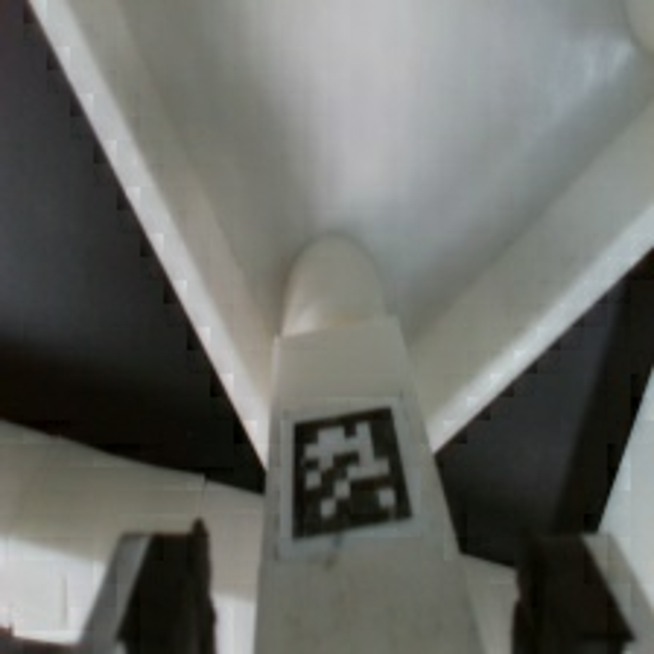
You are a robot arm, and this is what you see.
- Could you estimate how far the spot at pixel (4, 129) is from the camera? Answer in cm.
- Approximately 13.5 centimetres
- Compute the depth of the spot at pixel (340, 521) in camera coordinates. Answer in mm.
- Approximately 77 millimetres
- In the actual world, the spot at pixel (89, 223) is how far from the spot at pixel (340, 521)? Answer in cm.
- Approximately 10.7 centimetres
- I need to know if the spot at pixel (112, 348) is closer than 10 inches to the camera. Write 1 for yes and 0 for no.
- 1
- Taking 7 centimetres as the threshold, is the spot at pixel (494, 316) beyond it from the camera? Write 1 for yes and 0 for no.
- 1
